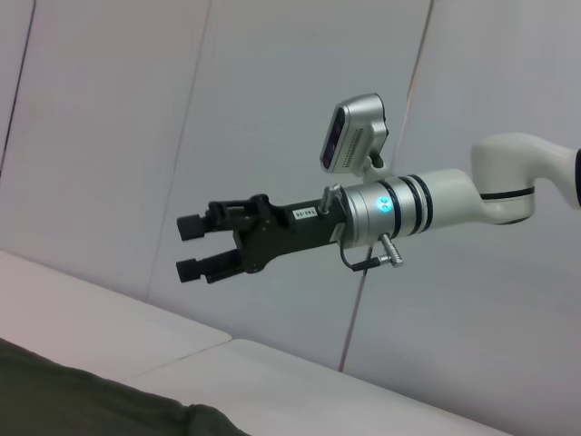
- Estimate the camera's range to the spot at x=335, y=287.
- The camera is 84.1 centimetres from the spot at x=335, y=287.
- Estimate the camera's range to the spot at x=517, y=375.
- The camera is 74.7 centimetres from the spot at x=517, y=375.
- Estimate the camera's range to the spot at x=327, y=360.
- The camera is 84.0 centimetres from the spot at x=327, y=360.
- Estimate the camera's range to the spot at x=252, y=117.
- The camera is 88.2 centimetres from the spot at x=252, y=117.
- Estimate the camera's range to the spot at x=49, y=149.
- The camera is 102.2 centimetres from the spot at x=49, y=149.
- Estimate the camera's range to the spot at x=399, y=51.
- The camera is 79.5 centimetres from the spot at x=399, y=51.
